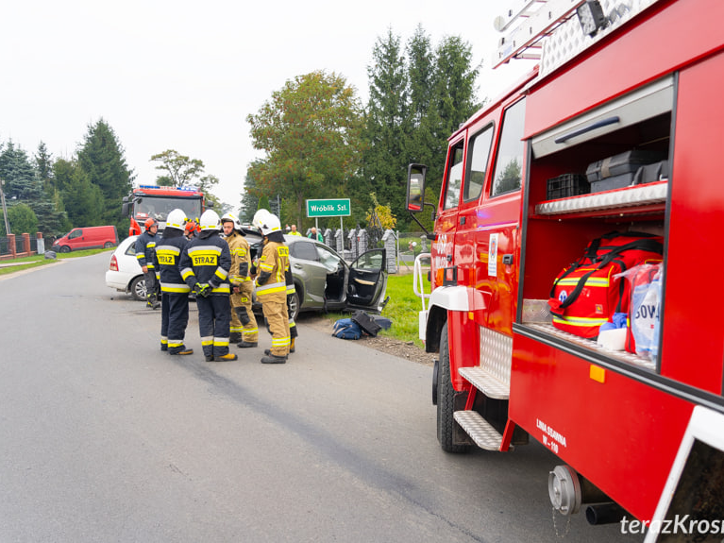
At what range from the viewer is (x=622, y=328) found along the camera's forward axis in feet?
7.15

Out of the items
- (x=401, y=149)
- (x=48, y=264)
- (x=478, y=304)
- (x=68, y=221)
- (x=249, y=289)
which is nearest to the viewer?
(x=478, y=304)

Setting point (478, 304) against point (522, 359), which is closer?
point (522, 359)

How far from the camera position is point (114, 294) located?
49.4 feet

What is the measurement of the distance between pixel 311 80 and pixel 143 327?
27476 millimetres

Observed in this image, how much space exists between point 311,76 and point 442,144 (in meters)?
11.5

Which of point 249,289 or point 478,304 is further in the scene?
point 249,289

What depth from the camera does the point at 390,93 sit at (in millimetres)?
44616

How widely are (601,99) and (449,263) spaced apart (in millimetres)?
2362

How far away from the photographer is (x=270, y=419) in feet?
16.4

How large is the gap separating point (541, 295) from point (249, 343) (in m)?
6.27

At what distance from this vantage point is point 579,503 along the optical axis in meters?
2.31

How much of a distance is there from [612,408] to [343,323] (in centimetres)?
753

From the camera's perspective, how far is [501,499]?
3434 millimetres

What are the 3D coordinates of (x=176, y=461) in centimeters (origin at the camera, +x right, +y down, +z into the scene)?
(-136, 139, 406)

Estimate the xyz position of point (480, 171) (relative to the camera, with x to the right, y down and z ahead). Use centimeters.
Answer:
(87, -73, 399)

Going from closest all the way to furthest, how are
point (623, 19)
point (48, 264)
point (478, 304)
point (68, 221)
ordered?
point (623, 19), point (478, 304), point (48, 264), point (68, 221)

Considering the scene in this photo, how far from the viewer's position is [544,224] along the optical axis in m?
3.00

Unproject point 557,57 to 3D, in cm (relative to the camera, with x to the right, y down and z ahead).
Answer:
(91, -100, 254)

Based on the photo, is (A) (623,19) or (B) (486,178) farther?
(B) (486,178)

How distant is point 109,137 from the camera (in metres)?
74.8

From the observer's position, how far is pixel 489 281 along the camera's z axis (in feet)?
11.5

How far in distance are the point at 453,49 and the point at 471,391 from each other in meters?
44.0
